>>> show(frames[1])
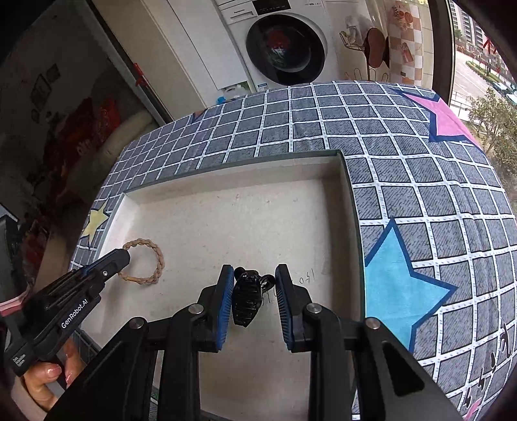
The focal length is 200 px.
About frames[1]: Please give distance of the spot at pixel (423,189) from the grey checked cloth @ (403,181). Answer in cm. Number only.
2.3
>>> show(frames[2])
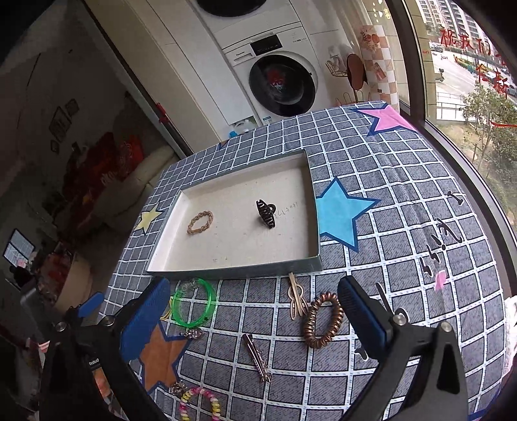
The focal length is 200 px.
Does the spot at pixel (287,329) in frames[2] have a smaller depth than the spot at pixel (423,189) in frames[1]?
Nope
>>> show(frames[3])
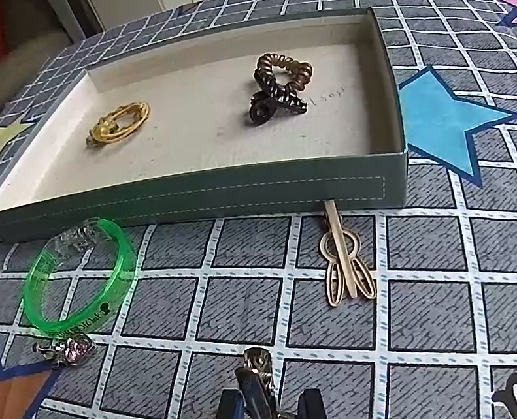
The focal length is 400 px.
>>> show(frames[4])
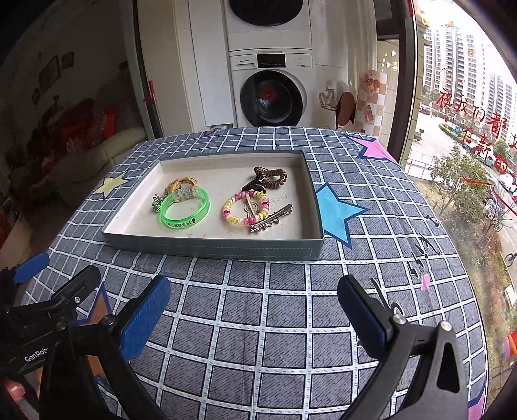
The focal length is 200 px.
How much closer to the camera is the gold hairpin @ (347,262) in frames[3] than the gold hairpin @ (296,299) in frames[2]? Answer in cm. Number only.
2.9
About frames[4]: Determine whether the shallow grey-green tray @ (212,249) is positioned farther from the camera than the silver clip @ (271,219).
Nope
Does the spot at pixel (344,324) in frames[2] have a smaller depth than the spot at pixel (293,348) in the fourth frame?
Nope
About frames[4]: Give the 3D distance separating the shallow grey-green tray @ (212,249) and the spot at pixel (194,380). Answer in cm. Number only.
13.7
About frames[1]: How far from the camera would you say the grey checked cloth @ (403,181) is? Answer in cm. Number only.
15.0
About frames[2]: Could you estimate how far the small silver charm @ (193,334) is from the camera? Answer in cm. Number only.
22.9
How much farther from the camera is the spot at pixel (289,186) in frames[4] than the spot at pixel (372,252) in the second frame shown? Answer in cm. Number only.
10.9
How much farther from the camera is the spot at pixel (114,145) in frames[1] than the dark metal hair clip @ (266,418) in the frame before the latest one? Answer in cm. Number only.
74.0
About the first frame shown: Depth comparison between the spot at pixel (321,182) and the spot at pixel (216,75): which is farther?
spot at pixel (216,75)
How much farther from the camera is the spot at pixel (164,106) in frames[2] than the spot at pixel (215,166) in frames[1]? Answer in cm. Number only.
87.1
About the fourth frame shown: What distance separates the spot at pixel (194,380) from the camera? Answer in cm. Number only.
12.8
